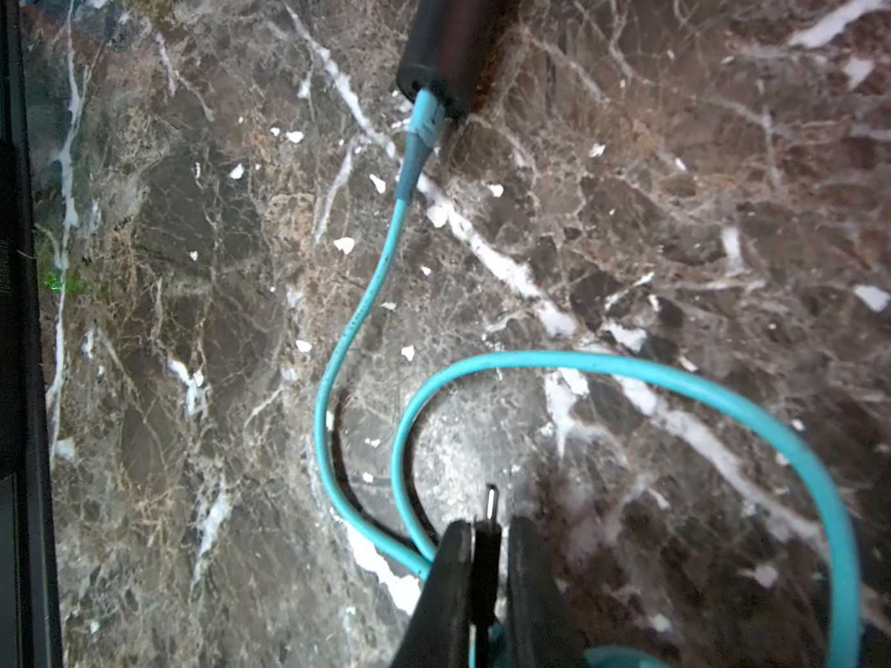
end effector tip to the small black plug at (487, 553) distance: 0.5 centimetres
